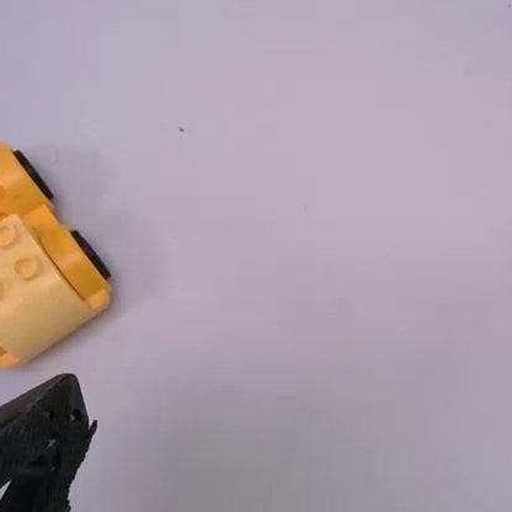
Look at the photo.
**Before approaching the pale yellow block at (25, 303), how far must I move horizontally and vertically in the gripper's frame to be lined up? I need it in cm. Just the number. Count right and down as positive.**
[-11.5, 3.7]

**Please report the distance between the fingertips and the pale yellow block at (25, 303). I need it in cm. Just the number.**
14.6

